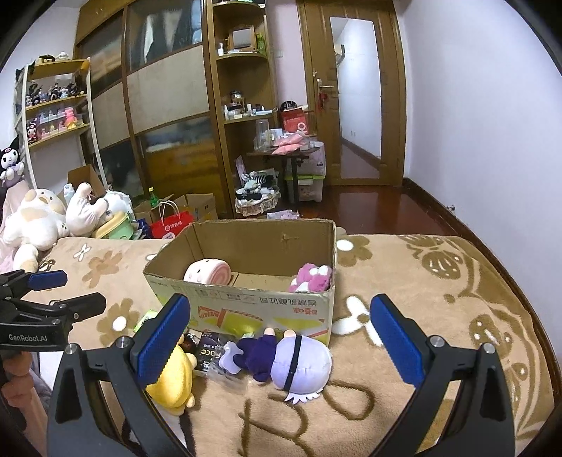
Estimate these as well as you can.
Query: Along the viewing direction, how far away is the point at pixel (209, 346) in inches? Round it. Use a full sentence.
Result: Seen from the camera, the point at pixel (209, 346) lies at a depth of 9 inches.
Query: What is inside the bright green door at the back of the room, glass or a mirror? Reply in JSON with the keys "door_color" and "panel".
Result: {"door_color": "brown, not bright green", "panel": "a tall panel that looks like a mirror"}
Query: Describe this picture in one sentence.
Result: Several plush toys lie in and in front of an open cardboard box on a tan patterned blanket, with black and blue gripper parts in the foreground and shelves, a wardrobe and a door behind.
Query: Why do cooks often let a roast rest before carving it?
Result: Resting helps the meat keep more of its juices when it is cut.
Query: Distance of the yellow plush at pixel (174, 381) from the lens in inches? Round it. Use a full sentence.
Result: In this image, the depth of the yellow plush at pixel (174, 381) is roughly 7 inches.
